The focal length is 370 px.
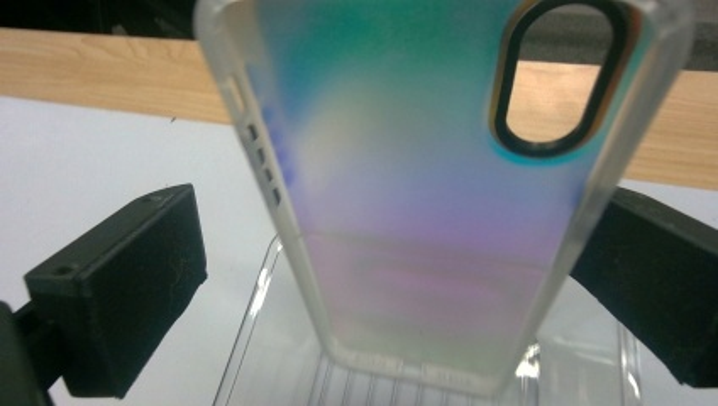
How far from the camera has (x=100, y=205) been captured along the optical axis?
0.234 m

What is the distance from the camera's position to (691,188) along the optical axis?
0.177 meters

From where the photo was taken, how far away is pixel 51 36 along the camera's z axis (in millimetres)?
392

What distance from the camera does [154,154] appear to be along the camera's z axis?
247 millimetres

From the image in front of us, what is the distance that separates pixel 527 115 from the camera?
236 millimetres

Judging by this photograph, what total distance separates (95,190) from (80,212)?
0.65 inches

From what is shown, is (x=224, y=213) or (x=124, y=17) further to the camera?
(x=124, y=17)

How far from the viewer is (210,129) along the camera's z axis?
0.248 meters

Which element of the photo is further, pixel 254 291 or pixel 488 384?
pixel 254 291

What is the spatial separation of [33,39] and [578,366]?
560mm

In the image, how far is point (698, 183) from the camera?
19.6cm

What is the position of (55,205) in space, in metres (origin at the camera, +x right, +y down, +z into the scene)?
(-0.201, 0.002, 0.241)

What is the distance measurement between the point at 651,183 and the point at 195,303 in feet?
0.785

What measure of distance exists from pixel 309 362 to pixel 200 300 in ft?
0.223

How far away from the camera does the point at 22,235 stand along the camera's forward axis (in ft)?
0.767

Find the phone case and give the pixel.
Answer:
(424,210)

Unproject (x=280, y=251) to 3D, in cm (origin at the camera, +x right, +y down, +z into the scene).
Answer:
(-4.1, 2.6, 19.5)

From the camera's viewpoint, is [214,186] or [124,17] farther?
[124,17]
